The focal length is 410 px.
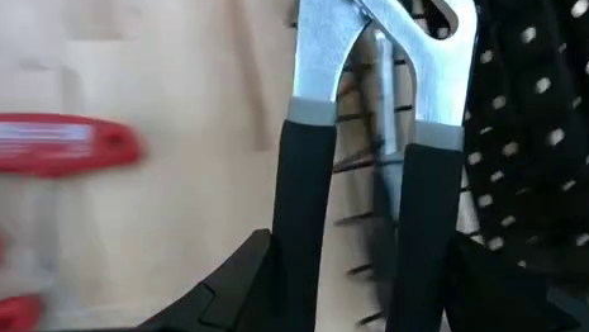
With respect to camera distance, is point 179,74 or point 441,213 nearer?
point 441,213

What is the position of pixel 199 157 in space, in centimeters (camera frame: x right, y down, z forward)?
(-4.7, -0.4, 20.9)

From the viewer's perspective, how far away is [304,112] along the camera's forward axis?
0.10 m

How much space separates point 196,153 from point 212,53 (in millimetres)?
55

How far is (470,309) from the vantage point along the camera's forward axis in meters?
0.08

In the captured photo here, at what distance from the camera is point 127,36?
207 mm

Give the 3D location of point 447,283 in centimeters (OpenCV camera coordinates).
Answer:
(3.6, 2.8, 9.2)

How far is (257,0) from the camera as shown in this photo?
23.7 cm

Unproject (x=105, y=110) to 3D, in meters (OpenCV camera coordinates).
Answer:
(-0.087, -0.025, 0.197)

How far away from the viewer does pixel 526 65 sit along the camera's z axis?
18.2cm

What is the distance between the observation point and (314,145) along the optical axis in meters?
0.10

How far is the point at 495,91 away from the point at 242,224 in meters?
0.14

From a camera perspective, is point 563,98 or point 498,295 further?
point 563,98

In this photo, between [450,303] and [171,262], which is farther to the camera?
[171,262]

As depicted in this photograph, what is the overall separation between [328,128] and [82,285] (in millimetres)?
140

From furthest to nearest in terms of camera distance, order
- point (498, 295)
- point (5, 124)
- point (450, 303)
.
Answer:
point (5, 124)
point (450, 303)
point (498, 295)

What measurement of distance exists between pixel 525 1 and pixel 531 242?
11.3cm

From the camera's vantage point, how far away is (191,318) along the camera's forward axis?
0.06m

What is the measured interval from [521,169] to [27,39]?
0.773 ft

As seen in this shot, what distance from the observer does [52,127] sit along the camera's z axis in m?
0.17

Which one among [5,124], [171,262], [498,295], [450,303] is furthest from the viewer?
[171,262]

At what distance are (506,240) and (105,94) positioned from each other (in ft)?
0.69

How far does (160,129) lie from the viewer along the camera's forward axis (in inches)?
8.04
